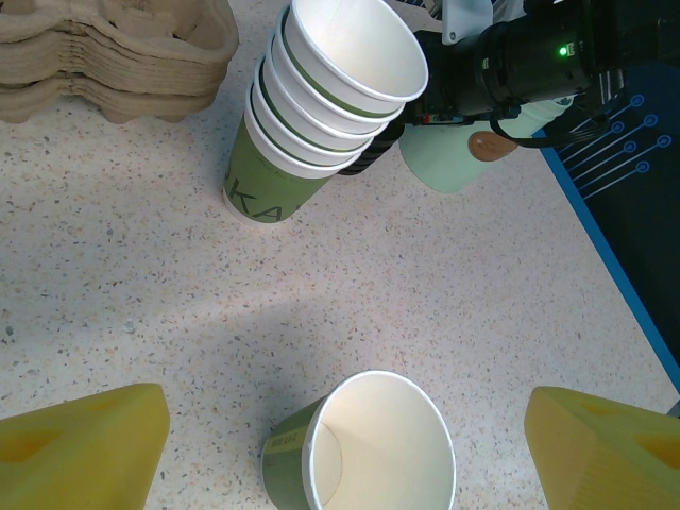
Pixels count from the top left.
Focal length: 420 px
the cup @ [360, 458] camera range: 28.9 cm
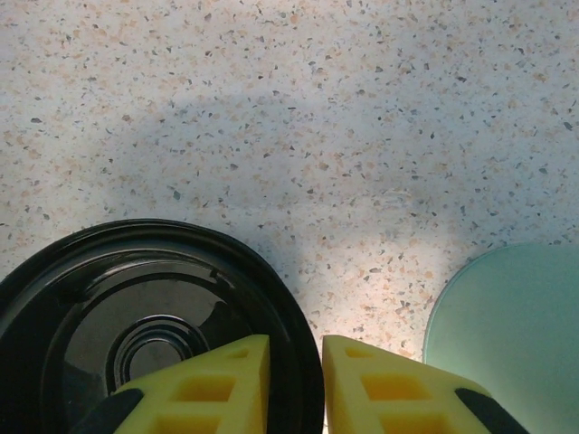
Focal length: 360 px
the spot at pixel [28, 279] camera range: 8.9 cm
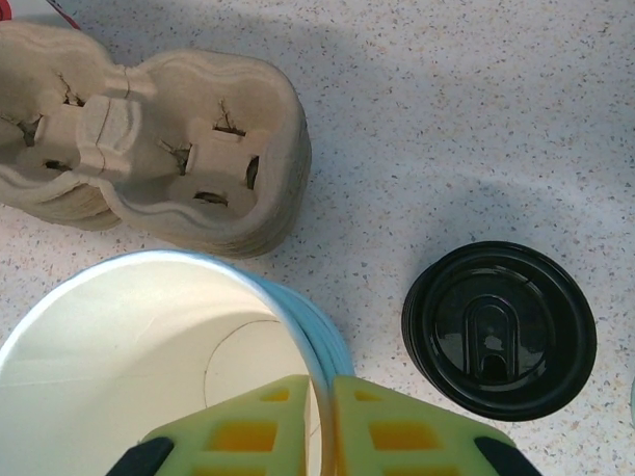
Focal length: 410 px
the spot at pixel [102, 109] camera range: 22.4 cm
